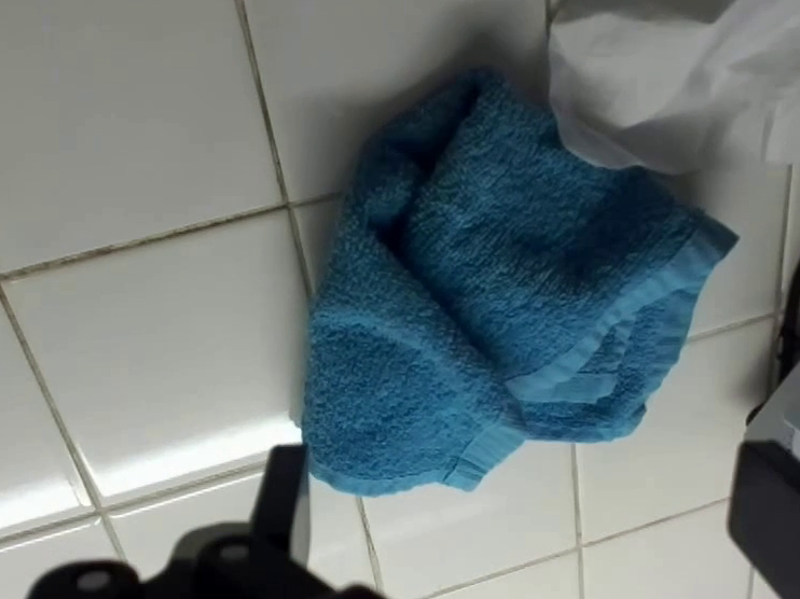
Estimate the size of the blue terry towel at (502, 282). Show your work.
True size: about 15.1 cm
Edges: (382, 492), (574, 158)
Apparent size = sqrt((574 - 382)^2 + (492 - 158)^2) = 385 px
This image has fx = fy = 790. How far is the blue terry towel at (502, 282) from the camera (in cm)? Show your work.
Depth = focal length * true size / apparent size = 790 * 15.1 / 385 = 31.0 cm
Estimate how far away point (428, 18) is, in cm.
28.5
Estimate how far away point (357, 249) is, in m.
0.28
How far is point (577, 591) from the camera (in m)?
0.45
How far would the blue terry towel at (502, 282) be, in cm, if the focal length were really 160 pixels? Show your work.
Depth = focal length * true size / apparent size = 160 * 15.1 / 385 = 6.3 cm
